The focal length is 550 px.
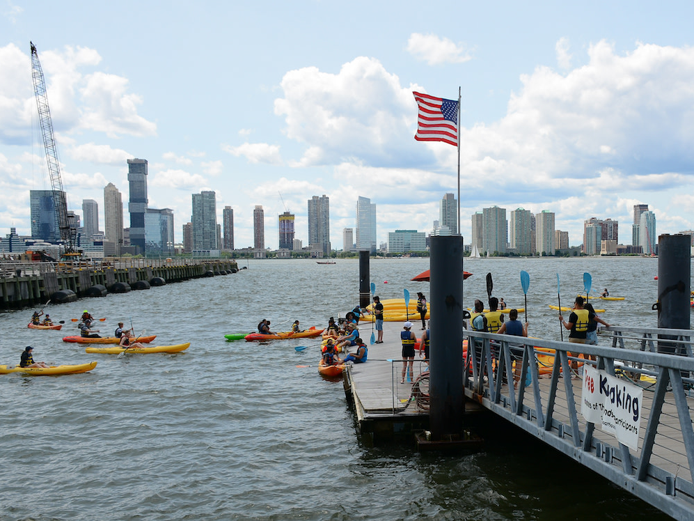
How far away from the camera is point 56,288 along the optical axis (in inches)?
2117

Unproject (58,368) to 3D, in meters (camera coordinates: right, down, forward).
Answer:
(-11.44, 4.27, 22.22)

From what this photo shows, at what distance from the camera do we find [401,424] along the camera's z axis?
11.8 metres

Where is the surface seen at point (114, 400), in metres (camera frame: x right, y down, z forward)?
(-7.64, 4.63, 18.36)

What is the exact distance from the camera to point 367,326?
27028 mm

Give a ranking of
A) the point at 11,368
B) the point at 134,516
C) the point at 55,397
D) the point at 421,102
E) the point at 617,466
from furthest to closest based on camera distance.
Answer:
the point at 11,368
the point at 55,397
the point at 421,102
the point at 134,516
the point at 617,466

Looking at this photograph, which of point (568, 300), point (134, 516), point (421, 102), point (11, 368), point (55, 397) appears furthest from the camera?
point (568, 300)

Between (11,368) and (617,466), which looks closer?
(617,466)

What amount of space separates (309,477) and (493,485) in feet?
12.5

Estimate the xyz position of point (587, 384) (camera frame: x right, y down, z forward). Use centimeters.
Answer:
(318, 165, 708)

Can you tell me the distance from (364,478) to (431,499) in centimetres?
164

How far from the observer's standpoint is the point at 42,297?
170 ft

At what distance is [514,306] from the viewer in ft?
151

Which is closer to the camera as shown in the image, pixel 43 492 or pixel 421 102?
pixel 43 492

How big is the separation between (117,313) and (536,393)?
42.2 m

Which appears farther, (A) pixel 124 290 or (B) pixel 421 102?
(A) pixel 124 290

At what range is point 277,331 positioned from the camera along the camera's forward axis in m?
33.1

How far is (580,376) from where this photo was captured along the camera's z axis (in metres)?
11.9

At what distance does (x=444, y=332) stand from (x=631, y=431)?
5021 mm

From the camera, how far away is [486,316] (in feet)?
40.8

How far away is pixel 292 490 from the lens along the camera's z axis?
11.0 m

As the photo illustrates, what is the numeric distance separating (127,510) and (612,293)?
59041 mm

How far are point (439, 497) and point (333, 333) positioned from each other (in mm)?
13758
